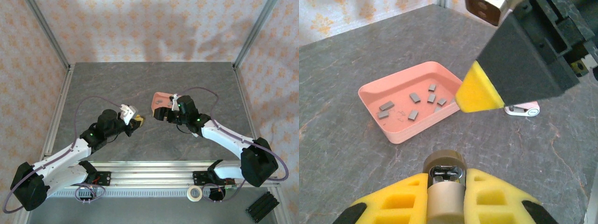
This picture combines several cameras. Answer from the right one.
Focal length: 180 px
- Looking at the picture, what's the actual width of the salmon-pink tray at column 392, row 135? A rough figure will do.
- 18 centimeters
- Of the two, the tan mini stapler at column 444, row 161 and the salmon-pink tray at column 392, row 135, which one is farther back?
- the salmon-pink tray
